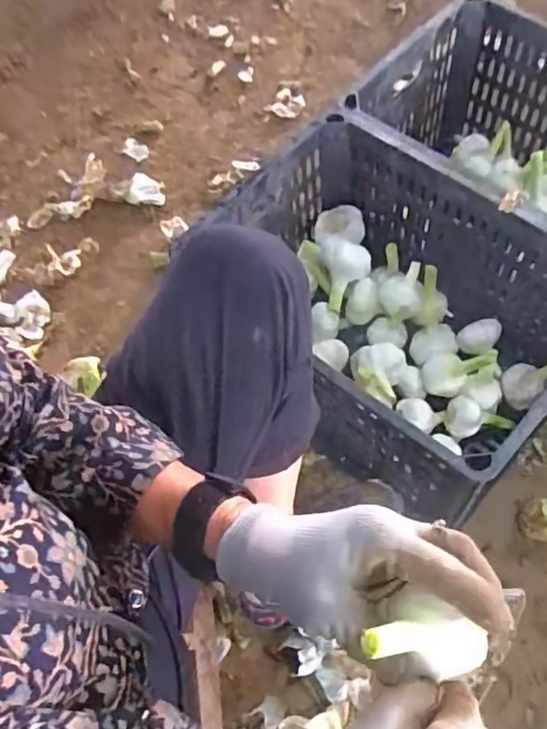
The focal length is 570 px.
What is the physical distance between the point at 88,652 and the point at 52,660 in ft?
0.11

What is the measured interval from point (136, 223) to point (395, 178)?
0.43 meters

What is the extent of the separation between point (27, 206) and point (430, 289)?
2.204 ft

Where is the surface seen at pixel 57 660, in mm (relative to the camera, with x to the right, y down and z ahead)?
(-99, 140, 239)

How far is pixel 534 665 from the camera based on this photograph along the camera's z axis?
0.58 metres

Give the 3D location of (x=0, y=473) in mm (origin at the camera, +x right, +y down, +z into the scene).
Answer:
(-143, 66, 303)

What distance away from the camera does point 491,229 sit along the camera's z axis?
70.7cm

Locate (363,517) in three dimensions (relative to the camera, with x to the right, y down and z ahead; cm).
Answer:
(4.8, 8.6, 28.1)

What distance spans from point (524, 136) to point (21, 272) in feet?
2.62

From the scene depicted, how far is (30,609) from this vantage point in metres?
0.25

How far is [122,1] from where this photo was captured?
1272mm

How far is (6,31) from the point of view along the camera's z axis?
124.8 centimetres

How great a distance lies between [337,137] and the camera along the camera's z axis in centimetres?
77.0

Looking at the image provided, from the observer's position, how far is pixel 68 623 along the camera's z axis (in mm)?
254

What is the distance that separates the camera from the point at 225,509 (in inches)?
12.27

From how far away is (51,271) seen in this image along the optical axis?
95.6 cm
